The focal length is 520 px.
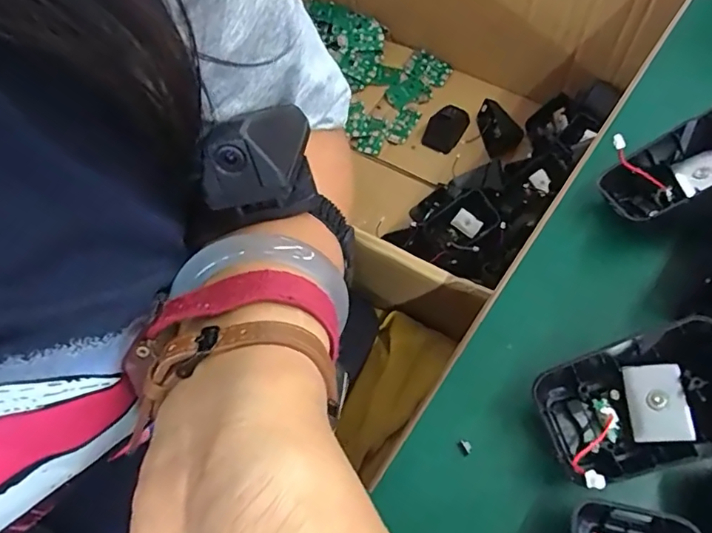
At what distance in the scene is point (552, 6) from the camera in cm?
58.0

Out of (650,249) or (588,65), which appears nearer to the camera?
(650,249)

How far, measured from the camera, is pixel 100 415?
0.184 meters

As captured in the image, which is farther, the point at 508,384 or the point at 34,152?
the point at 508,384

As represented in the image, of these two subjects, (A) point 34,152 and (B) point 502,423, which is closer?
(A) point 34,152

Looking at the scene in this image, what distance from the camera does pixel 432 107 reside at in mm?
706

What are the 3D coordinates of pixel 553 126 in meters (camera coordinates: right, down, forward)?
(0.252, -0.178, 0.636)

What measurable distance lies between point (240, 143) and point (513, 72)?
604 mm

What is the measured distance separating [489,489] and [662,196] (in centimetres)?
15.2

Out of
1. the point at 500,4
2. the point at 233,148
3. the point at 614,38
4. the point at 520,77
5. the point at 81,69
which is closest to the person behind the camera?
the point at 81,69

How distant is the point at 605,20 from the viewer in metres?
0.549

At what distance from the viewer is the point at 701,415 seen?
0.571ft

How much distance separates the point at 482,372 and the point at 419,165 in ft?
1.570

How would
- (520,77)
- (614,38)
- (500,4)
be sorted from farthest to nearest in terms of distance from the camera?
(520,77)
(500,4)
(614,38)

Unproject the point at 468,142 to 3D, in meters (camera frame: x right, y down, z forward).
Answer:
(0.150, -0.164, 0.668)

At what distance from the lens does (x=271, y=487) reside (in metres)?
0.117

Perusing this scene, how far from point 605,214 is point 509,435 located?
0.382 feet

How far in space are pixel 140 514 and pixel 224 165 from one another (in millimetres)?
112

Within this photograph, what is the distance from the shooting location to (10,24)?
0.414 feet

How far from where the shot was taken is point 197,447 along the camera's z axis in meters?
0.132

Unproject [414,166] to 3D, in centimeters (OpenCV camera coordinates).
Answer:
(7.9, -13.0, 66.6)

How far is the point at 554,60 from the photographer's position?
24.67 inches

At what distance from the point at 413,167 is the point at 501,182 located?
123mm
